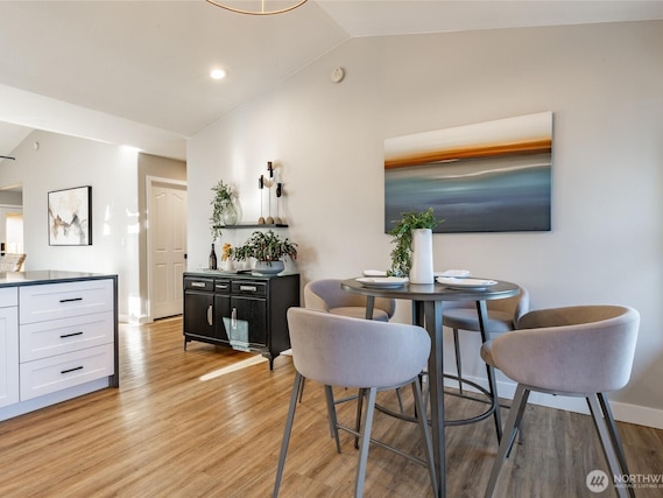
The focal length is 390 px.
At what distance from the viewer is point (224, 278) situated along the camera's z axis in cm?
379

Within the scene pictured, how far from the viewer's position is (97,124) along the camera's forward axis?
398 centimetres

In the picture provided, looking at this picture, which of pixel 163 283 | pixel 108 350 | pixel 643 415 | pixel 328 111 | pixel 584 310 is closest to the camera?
pixel 584 310

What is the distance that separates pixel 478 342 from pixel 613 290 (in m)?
0.93

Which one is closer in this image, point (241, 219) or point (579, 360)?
point (579, 360)

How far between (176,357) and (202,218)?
1.61 m

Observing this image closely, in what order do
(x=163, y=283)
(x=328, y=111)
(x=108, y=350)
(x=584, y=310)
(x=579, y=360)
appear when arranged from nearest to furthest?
(x=579, y=360), (x=584, y=310), (x=108, y=350), (x=328, y=111), (x=163, y=283)

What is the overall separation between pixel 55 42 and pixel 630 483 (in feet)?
14.2

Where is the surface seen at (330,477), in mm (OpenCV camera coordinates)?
(-8, 1094, 1852)

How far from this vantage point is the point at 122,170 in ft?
17.8

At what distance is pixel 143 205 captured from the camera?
536 cm

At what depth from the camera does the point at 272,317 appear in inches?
139

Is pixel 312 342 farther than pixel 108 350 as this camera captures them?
No

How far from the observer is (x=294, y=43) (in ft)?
11.1

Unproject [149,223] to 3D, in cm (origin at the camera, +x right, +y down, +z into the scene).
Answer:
(-260, -37, 543)

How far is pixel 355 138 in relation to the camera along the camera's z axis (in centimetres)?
347

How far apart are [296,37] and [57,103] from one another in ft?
7.50

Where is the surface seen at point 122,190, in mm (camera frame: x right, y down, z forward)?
(-2989, -834, 5440)

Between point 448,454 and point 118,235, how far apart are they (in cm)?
525

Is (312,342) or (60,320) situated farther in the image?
(60,320)

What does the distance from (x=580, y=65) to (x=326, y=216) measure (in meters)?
2.18

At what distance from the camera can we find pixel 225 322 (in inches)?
149

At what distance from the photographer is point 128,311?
539cm
